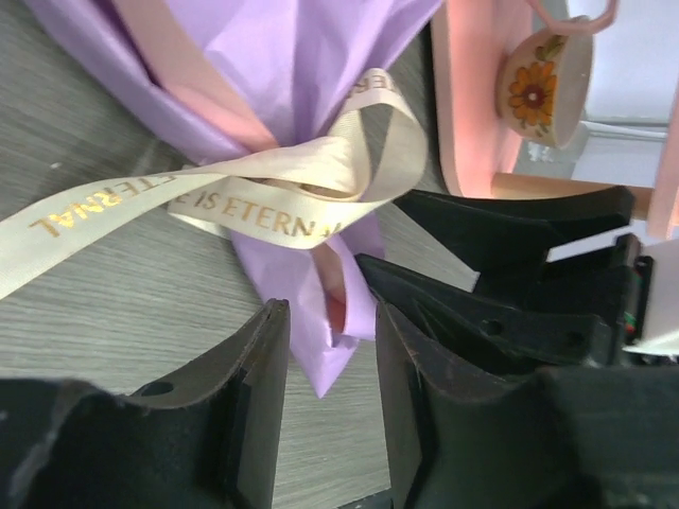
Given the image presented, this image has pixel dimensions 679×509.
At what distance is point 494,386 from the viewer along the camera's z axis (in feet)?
0.232

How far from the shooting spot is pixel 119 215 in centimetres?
18.4

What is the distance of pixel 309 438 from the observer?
0.357 m

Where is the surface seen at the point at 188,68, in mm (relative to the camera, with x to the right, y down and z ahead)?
(-54, -67, 146)

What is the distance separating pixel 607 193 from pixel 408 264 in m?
0.222

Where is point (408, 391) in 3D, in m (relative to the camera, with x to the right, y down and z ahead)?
(0.014, 0.027, 0.083)

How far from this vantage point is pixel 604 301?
17.9 cm

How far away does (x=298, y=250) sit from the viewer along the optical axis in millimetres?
224

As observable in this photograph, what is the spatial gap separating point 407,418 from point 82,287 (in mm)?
169

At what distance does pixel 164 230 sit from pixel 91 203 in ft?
0.142

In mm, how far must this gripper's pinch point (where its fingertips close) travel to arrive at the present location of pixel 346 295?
82

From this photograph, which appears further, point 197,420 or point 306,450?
point 306,450

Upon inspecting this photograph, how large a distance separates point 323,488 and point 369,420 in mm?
79

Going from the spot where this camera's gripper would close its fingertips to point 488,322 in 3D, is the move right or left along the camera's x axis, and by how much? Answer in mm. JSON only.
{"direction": "right", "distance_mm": 70}

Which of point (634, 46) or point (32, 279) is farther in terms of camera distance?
point (634, 46)

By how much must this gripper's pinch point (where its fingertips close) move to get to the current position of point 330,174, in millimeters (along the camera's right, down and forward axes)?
(-1, -55, 35)

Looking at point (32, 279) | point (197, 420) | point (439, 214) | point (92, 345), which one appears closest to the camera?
point (197, 420)

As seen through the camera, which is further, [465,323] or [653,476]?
[465,323]

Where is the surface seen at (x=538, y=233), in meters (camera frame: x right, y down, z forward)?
(0.106, -0.012, 0.223)

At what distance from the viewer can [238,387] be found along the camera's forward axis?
2.93 inches

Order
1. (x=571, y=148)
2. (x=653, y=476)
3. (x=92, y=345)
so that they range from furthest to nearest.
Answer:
(x=571, y=148)
(x=92, y=345)
(x=653, y=476)

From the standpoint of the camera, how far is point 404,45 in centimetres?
19.8

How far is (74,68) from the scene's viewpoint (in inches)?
6.56

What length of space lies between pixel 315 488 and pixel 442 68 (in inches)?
15.22

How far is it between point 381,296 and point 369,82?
10.6cm

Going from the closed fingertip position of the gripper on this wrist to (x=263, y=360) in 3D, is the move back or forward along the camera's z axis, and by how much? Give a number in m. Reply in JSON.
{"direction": "back", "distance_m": 0.053}

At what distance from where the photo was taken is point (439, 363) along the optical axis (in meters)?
0.088
